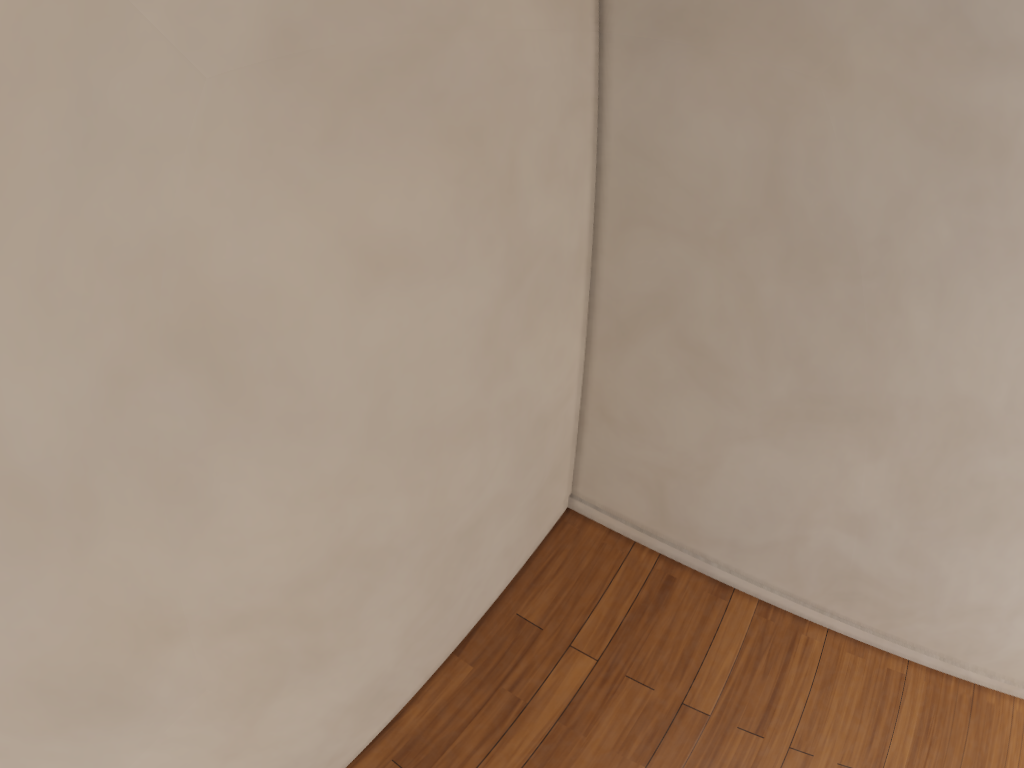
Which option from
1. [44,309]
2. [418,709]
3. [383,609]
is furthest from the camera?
[418,709]

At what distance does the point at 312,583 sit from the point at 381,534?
194 millimetres

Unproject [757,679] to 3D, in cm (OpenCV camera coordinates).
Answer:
(99.6, 119.8, 137.2)

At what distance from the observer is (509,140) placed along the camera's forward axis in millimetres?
792

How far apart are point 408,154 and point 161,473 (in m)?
0.573

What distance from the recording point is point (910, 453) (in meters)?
0.945

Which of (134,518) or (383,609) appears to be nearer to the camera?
(134,518)

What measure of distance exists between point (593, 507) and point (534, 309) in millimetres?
1197

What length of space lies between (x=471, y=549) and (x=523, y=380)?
56.6 cm

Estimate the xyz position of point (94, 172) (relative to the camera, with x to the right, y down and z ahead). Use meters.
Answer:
(-0.410, -0.208, 0.273)

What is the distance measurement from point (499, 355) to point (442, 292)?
290 millimetres

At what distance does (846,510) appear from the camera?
1.183 m

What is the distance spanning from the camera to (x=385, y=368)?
759 mm

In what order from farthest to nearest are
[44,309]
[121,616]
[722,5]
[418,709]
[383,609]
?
[418,709]
[383,609]
[722,5]
[121,616]
[44,309]

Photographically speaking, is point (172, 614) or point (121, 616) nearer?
point (121, 616)

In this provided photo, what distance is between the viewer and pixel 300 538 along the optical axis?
2.337 ft

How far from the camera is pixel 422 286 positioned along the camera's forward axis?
0.761 m

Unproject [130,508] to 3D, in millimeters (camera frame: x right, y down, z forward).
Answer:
(-489, 160, 419)

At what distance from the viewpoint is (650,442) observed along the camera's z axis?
5.182ft

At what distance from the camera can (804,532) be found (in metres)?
1.342

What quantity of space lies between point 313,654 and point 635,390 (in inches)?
48.84

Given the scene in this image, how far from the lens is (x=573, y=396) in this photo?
159.7 cm
